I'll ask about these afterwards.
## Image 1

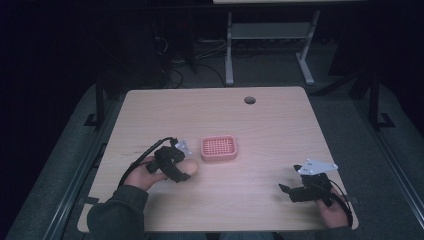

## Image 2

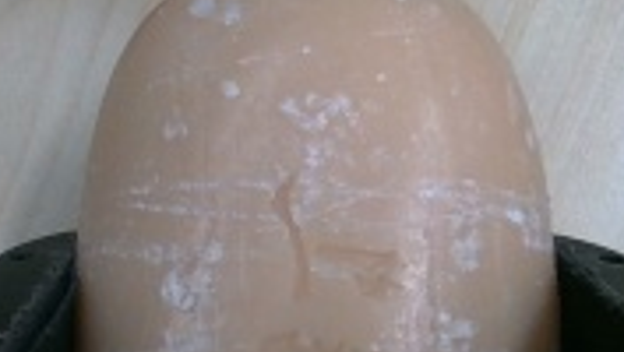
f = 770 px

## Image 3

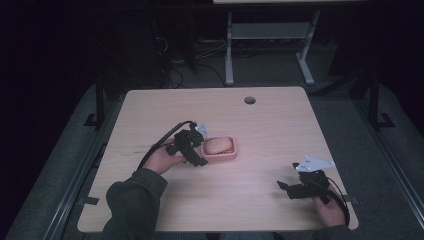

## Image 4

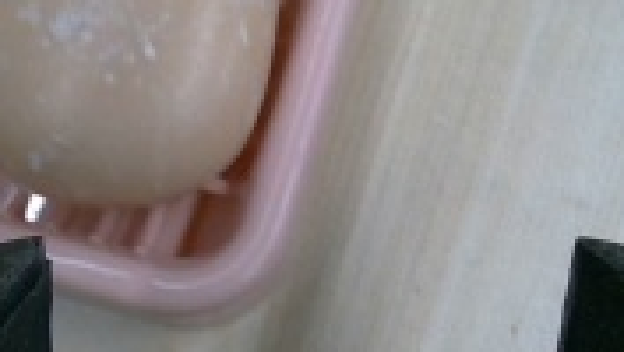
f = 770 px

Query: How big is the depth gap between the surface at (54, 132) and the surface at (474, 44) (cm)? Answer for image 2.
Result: 5.5
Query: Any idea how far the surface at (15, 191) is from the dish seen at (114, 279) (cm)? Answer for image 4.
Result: 3.4
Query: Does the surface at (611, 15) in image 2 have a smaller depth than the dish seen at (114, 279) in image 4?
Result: no
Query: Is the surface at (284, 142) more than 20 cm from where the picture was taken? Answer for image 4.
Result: no
